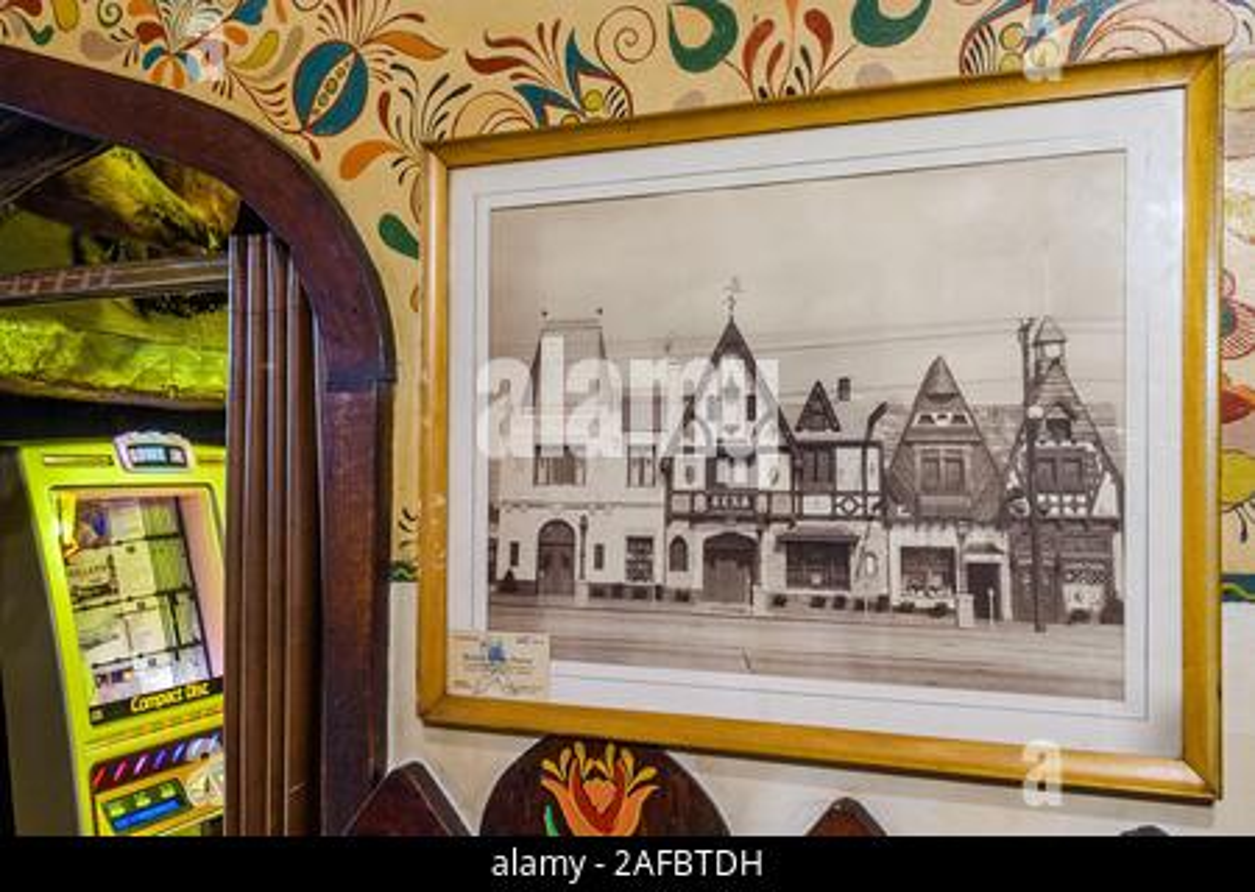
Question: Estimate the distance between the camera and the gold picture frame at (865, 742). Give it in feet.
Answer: The depth is 3.9 ft.

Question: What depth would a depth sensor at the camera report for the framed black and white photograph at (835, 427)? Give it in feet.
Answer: Looks like 4.0 ft.

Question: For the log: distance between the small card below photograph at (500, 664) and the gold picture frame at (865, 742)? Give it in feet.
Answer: It comes to 1.2 ft.

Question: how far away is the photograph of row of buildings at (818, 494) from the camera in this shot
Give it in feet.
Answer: That's 4.0 ft.

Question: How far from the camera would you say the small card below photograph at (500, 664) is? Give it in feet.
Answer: 4.3 ft from the camera.

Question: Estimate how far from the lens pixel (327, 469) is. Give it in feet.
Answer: Approximately 4.4 ft.

